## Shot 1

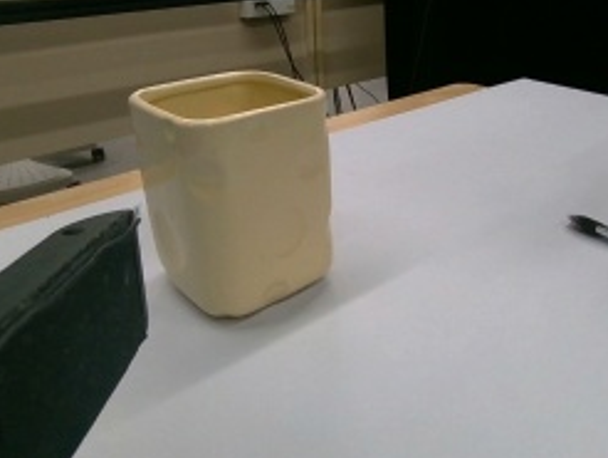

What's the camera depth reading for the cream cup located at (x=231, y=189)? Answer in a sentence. The cream cup located at (x=231, y=189) sits 24.2cm from the camera.
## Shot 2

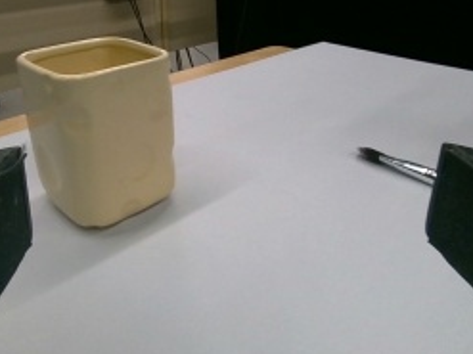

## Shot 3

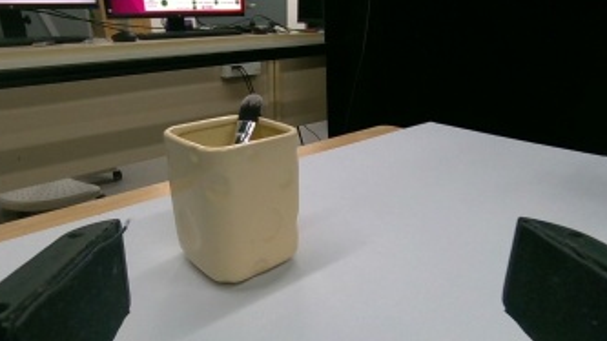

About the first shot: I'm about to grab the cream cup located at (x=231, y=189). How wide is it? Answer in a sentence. The physical width of the cream cup located at (x=231, y=189) comes out to 9.9cm.
